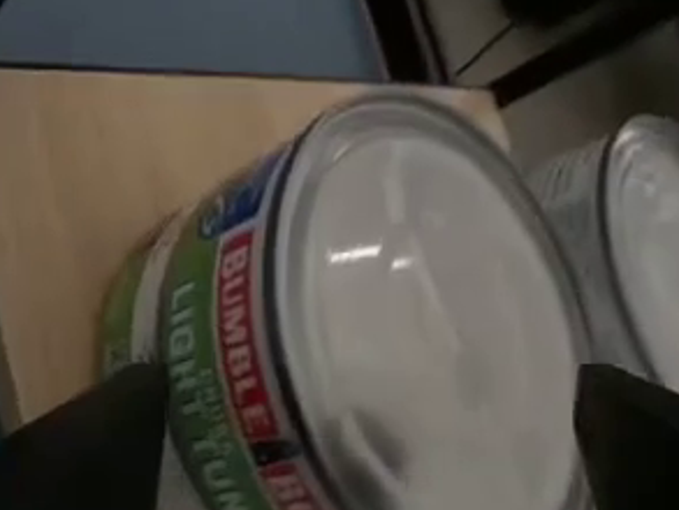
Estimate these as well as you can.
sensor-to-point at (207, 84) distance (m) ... 0.187
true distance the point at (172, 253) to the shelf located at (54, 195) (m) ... 0.038
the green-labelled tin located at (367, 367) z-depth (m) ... 0.111
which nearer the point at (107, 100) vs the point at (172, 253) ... point at (172, 253)
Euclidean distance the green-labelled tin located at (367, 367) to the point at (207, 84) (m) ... 0.103
